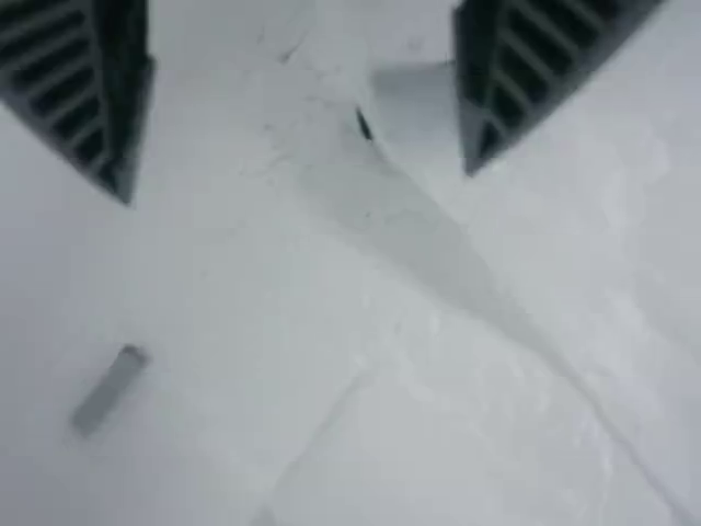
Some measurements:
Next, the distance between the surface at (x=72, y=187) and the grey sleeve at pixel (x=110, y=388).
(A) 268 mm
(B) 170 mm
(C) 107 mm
(C) 107 mm
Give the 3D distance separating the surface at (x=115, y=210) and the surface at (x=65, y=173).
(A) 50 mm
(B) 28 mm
(B) 28 mm
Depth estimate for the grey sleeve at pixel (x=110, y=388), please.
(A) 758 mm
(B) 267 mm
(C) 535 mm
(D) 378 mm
(B) 267 mm
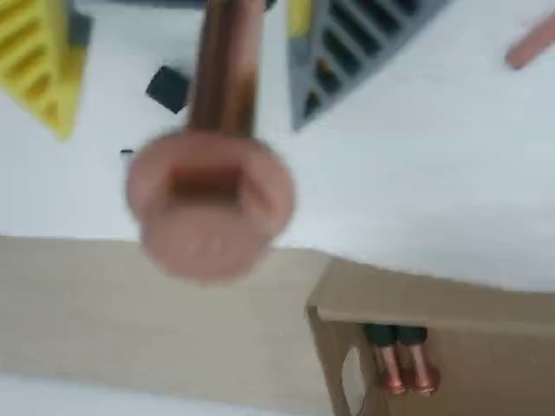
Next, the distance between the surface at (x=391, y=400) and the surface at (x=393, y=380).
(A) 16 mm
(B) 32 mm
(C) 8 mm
(B) 32 mm
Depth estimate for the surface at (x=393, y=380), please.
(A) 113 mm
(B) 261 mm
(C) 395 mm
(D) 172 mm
(B) 261 mm
